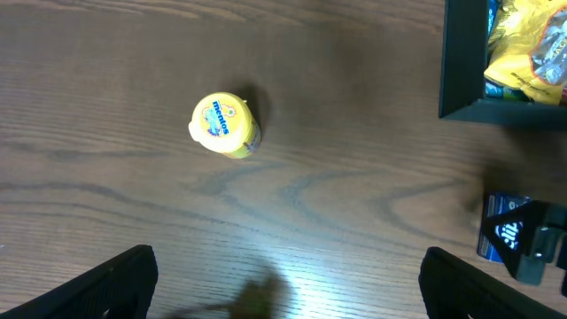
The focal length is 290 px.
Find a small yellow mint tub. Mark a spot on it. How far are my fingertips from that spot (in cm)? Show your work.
Where the fingertips would meet: pixel (282, 261), depth ≈ 9.5 cm
Small yellow mint tub: pixel (223, 125), depth ≈ 26.2 cm
Ahead = object depth - fingertip depth = 26.2 - 9.5 = 16.7 cm
Right of the fingertips ≈ -5.5 cm
Down from the fingertips ≈ -6.5 cm
Total distance = sqrt(ahead^2 + right^2 + down^2) = sqrt(16.7^2 + (-5.5)^2 + (-6.5)^2) = 18.7 cm
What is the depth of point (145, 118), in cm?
36.2
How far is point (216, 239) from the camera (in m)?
0.34
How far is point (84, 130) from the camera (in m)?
0.36
